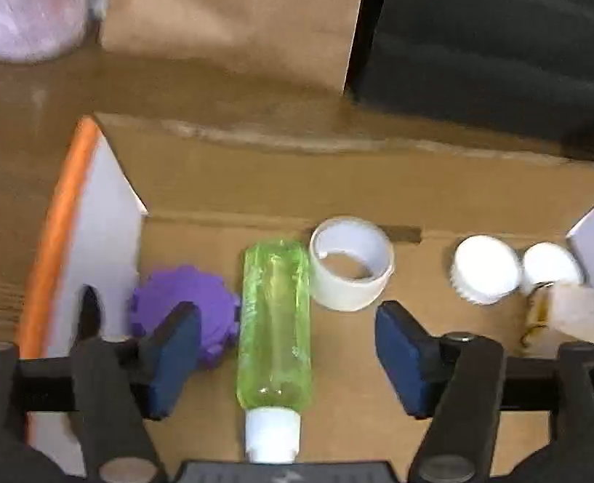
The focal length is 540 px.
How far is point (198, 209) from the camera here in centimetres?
29.8

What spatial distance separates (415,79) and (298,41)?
9.5 cm

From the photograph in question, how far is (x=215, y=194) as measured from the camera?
0.956ft

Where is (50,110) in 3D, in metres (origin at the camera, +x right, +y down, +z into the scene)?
(-0.175, -0.089, 0.348)

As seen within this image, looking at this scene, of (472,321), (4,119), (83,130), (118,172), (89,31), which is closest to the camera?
(83,130)

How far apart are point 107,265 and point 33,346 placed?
73 millimetres

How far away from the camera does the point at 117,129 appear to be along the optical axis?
0.824 feet

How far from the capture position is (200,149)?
0.884ft

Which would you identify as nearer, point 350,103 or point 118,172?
point 118,172

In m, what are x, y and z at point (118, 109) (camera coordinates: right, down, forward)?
(-0.126, -0.091, 0.362)

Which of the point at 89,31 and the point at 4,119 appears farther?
the point at 89,31

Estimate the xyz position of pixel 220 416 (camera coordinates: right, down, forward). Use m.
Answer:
(-0.034, 0.079, 0.235)

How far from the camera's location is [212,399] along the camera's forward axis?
239mm

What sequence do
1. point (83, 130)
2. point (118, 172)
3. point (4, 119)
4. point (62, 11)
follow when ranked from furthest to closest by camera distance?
point (62, 11), point (4, 119), point (118, 172), point (83, 130)

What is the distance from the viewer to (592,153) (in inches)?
17.21

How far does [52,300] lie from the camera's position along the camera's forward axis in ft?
0.596

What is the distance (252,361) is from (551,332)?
6.10 inches

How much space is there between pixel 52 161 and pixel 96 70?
106 millimetres

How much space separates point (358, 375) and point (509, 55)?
27.1 cm

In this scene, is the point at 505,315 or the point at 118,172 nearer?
the point at 118,172

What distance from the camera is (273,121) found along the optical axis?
15.11 inches

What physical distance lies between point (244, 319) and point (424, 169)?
128 mm

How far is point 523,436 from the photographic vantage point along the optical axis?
0.248 metres
